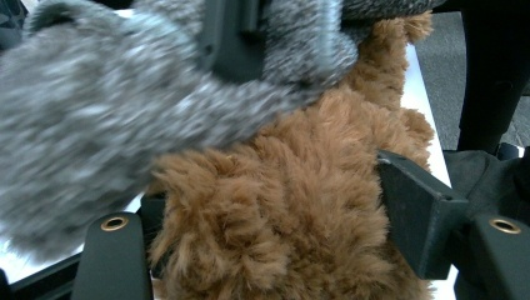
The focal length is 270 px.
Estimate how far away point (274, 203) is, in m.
0.082
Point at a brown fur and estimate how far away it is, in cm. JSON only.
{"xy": [275, 249], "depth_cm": 7.9}
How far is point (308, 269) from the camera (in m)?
0.101
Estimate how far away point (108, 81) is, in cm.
9.2
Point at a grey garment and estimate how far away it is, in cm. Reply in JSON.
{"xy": [94, 125], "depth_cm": 8.8}
